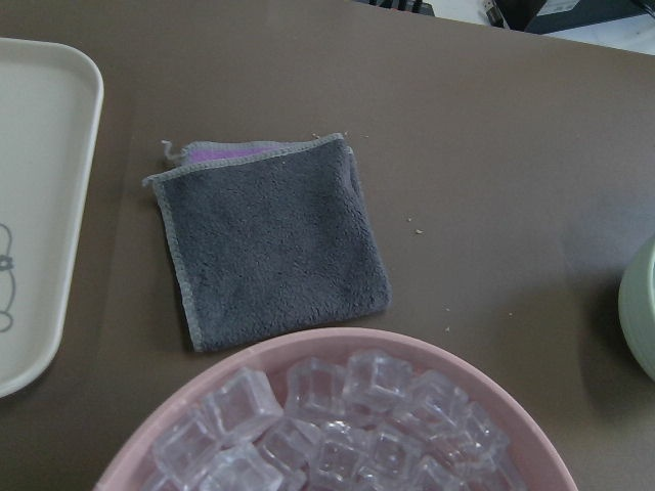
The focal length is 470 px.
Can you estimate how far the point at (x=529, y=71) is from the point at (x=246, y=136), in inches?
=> about 9.5 in
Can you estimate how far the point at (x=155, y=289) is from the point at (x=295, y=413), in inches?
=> about 4.7 in
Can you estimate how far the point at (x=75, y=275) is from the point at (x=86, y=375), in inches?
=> about 2.3 in
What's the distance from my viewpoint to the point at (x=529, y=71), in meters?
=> about 0.389 m
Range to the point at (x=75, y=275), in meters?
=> about 0.276 m
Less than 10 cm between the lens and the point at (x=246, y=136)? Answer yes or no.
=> no
